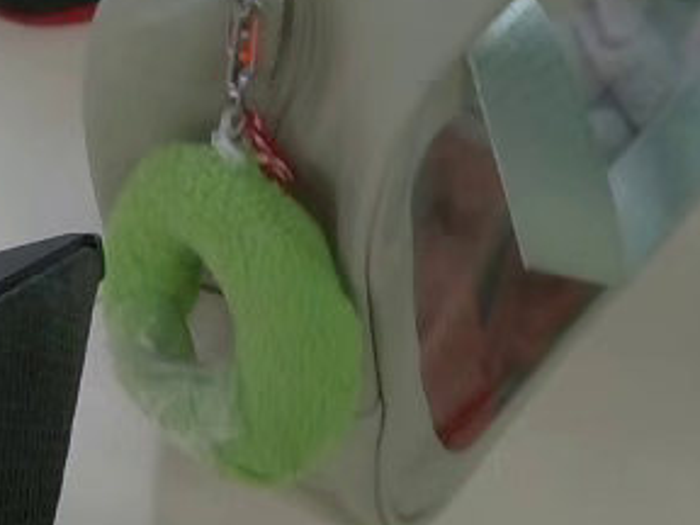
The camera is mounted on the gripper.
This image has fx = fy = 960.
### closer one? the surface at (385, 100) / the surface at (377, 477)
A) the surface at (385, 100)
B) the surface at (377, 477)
A

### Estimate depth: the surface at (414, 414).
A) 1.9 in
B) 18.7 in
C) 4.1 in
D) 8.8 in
D

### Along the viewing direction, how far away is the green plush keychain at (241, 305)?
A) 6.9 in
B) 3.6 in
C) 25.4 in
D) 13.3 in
A

